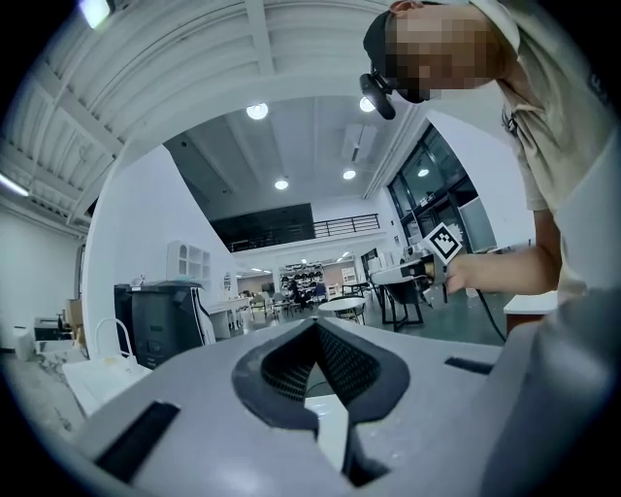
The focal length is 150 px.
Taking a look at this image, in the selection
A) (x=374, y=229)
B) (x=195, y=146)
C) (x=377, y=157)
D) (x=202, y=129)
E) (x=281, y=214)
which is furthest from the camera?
(x=281, y=214)

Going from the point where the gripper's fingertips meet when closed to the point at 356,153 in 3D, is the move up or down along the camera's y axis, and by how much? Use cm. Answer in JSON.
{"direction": "up", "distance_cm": 313.3}

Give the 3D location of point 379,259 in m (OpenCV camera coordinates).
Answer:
(3.360, 0.614, 6.827)

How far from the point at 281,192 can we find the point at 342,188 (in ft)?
10.204

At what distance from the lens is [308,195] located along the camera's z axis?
280.94 inches

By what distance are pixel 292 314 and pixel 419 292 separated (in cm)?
494.4

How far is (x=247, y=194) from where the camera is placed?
7.035 meters

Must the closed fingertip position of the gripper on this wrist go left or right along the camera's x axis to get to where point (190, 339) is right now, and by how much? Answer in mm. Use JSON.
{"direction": "left", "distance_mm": 1014}

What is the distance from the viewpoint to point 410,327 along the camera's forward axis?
1.740 metres

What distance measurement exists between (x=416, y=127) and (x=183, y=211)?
6473mm

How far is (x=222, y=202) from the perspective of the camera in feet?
22.760

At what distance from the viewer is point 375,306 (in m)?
3.646

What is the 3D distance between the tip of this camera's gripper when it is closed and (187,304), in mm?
1450

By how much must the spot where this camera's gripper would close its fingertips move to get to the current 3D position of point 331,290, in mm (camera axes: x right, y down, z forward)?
(938, 2037, 6724)

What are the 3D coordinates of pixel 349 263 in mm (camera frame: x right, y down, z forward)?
(1982, 849, 7448)

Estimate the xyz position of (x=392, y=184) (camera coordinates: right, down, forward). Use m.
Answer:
(3.682, -2.845, 5.900)

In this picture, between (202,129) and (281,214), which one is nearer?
(202,129)

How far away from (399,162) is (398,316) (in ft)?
16.993

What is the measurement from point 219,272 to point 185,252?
4.647 ft

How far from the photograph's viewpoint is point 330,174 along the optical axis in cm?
673.4

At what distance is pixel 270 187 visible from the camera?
7.123 m

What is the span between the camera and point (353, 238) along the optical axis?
664.4cm

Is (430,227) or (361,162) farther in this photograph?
(361,162)

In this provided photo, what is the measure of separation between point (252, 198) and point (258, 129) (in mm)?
3419

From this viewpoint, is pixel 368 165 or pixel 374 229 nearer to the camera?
pixel 368 165

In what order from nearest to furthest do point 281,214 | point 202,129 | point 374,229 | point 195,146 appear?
point 202,129 < point 195,146 < point 374,229 < point 281,214

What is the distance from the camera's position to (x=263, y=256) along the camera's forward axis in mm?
6445
